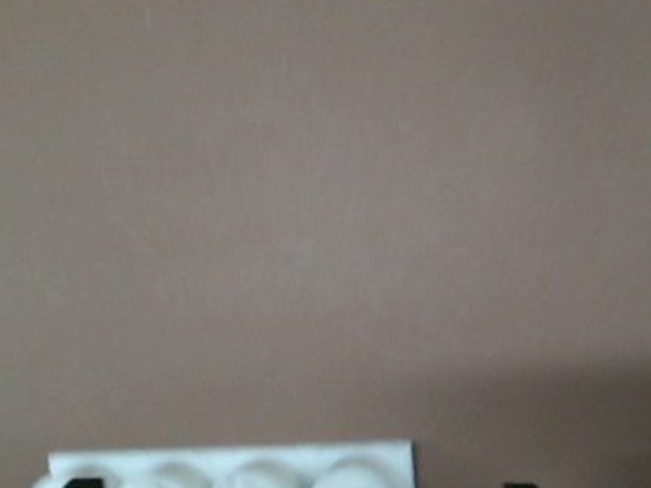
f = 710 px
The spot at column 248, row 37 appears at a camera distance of 10.1 in.
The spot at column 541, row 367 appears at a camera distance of 8.6 in.
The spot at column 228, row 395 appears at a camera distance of 9.8 in.
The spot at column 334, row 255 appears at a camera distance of 9.5 in.
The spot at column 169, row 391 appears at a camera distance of 10.0 in.
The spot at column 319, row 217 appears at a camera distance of 9.6 in.
